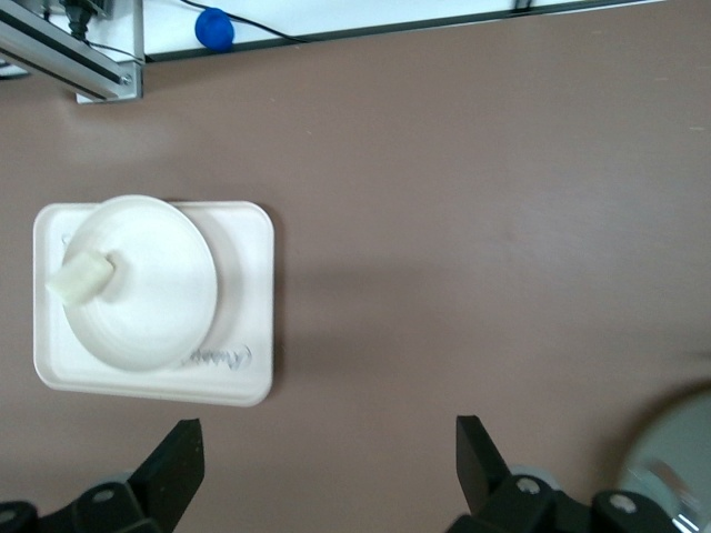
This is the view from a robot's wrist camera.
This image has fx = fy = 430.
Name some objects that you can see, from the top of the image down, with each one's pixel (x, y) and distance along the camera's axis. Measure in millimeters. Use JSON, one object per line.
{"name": "blue ball", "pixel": [213, 28], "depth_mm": 460}
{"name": "white plate", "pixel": [158, 305], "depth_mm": 493}
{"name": "white plastic tray", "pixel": [233, 365], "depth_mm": 477}
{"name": "white plate", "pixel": [670, 463], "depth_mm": 334}

